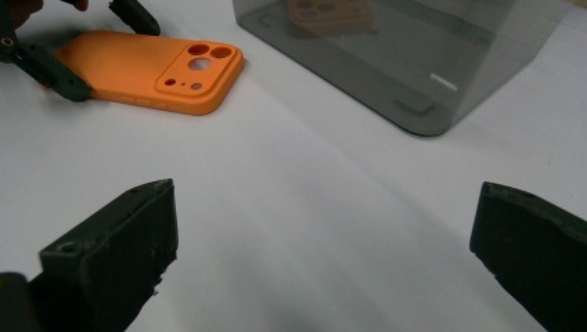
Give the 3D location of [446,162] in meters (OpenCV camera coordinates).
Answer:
(0.091, -0.002, 0.178)

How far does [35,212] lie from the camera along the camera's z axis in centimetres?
16.6

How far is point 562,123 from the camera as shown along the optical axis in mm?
196

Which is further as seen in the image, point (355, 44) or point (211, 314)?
point (355, 44)

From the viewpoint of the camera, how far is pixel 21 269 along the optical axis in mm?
143

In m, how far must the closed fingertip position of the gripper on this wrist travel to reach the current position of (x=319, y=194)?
0.06

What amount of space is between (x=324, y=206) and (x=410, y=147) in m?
0.07

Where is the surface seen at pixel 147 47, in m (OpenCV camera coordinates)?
(-0.119, -0.097, 0.245)

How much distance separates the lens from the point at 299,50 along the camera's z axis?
256mm

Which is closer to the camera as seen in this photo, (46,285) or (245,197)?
(46,285)

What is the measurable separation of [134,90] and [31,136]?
76 mm

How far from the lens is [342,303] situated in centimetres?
13.1

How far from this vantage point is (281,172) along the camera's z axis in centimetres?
17.7

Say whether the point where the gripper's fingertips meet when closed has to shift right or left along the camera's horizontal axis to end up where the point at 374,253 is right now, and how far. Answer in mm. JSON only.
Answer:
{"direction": "right", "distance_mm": 30}

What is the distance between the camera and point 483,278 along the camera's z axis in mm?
136

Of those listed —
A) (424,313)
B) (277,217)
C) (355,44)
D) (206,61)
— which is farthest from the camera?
(206,61)

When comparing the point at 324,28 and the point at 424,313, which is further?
the point at 324,28

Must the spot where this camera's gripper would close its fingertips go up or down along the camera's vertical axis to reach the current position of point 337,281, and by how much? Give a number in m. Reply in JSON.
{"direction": "down", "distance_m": 0.046}

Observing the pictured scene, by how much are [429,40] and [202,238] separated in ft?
0.53

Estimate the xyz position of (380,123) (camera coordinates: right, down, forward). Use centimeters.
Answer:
(5.8, -2.8, 20.0)

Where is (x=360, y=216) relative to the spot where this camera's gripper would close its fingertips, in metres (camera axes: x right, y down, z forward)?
(0.026, 0.020, 0.045)

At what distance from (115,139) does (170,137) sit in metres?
0.04

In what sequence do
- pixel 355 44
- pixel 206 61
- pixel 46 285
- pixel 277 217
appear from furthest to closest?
1. pixel 206 61
2. pixel 355 44
3. pixel 277 217
4. pixel 46 285

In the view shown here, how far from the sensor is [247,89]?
0.743 ft

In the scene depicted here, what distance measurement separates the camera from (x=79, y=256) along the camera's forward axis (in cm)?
5.3

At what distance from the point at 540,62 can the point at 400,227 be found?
0.662ft
